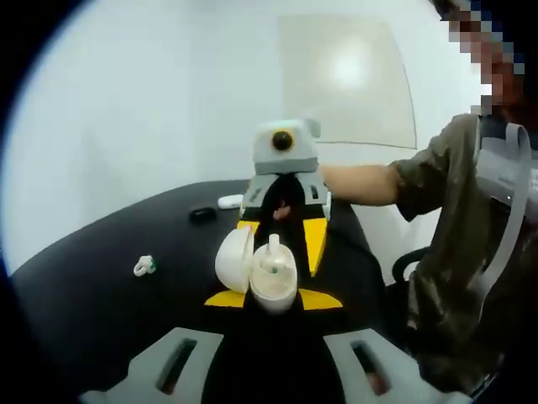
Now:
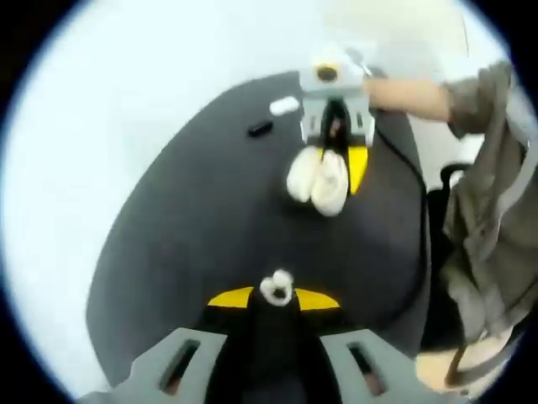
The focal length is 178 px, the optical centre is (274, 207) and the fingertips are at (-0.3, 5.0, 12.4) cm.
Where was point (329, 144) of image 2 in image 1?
[275, 227]
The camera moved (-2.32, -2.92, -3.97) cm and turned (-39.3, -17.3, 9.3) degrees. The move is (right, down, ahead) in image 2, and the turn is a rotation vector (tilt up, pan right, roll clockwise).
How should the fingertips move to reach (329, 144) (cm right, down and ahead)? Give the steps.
Same point in image 1: (275, 227)
Lens distortion: too large to triangulate
Estimated depth ≈ 20.7 cm
Right of the camera ≈ 7.0 cm
Down from the camera ≈ -7.9 cm
Offset = (right, down, depth) - fingertips = (7.0, -7.9, 20.7) - (-0.3, 5.0, 12.4) = (7.3, -12.9, 8.3) cm
Between the fingers? no
